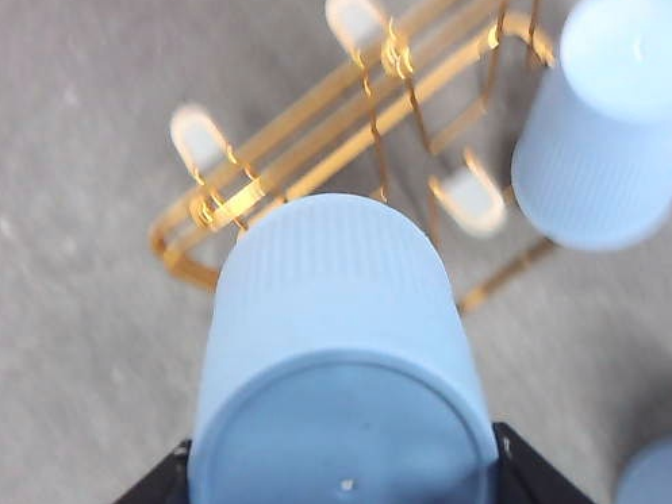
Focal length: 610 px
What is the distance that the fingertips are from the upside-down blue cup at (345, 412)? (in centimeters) 2.2 centimeters
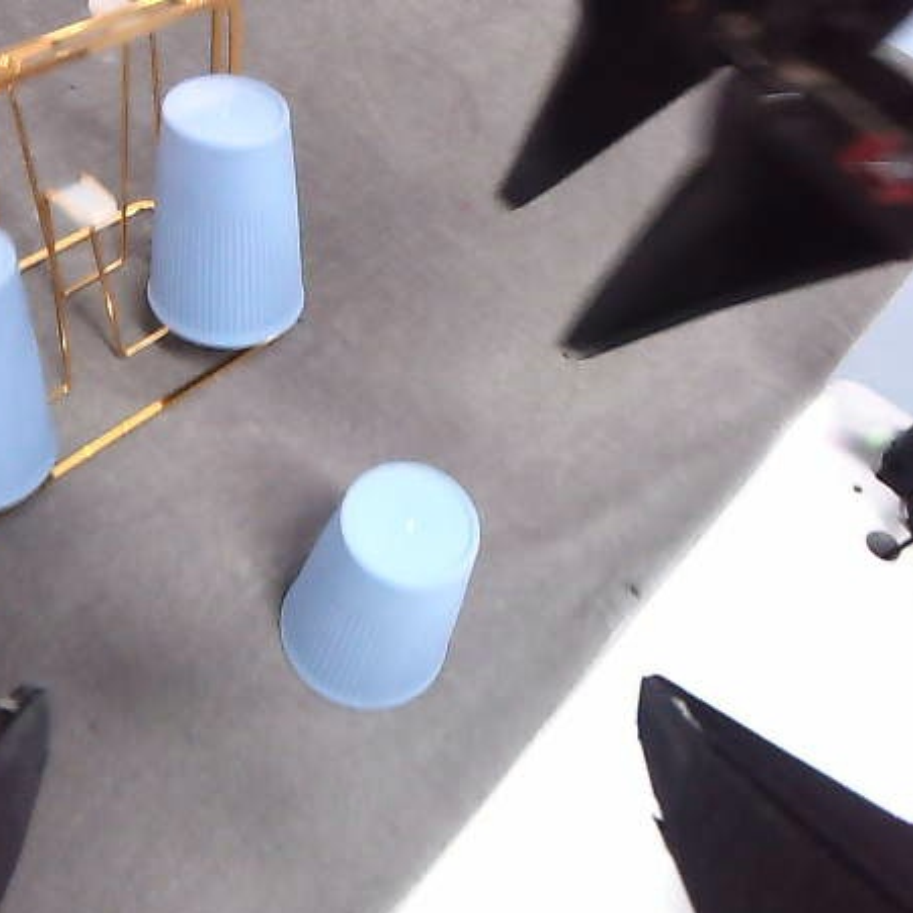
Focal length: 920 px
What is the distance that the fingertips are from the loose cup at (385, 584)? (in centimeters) 20.7 centimeters
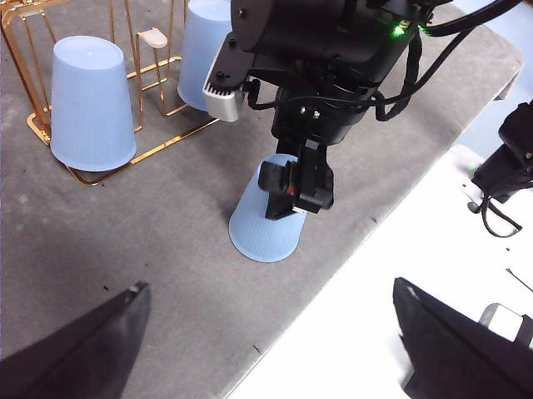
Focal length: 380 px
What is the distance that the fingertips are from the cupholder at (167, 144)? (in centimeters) 39.7 centimeters
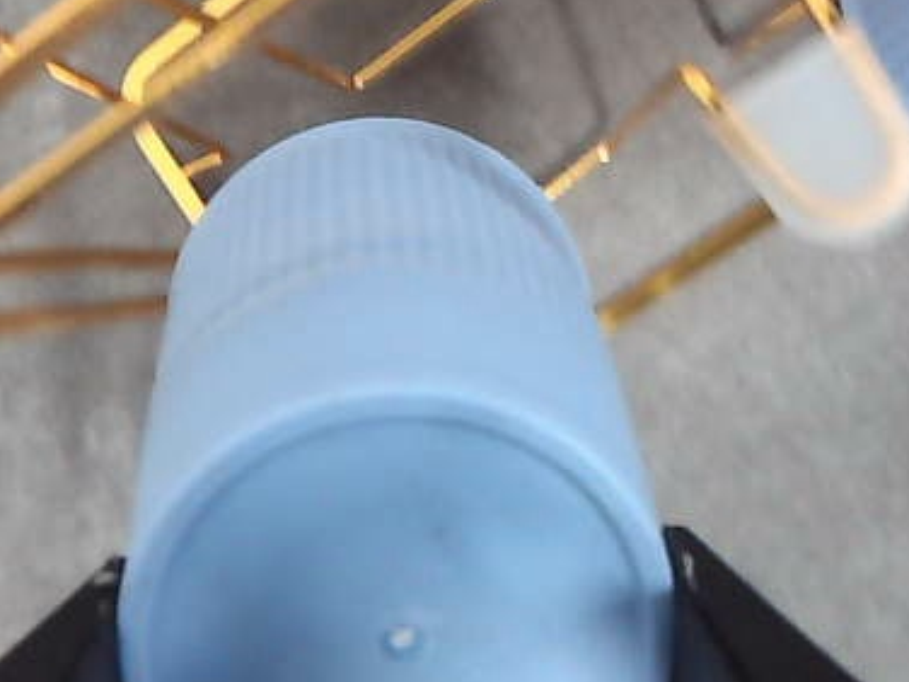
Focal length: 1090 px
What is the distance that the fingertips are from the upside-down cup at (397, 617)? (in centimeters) 1.5 centimeters
